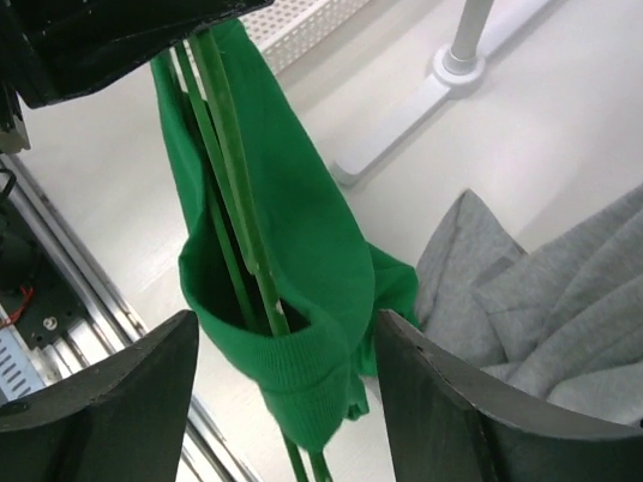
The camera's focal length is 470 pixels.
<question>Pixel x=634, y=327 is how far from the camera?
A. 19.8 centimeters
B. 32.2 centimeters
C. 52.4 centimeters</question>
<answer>B. 32.2 centimeters</answer>
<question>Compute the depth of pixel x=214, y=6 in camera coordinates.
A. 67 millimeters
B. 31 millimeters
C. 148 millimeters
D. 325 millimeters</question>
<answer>C. 148 millimeters</answer>
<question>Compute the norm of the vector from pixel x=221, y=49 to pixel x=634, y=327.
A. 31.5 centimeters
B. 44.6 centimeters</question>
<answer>A. 31.5 centimeters</answer>
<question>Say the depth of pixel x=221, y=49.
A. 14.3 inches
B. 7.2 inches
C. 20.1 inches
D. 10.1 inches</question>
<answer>B. 7.2 inches</answer>
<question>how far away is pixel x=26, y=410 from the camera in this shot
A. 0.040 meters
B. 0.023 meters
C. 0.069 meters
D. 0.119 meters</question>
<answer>C. 0.069 meters</answer>
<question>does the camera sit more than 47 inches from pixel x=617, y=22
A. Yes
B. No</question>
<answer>B. No</answer>
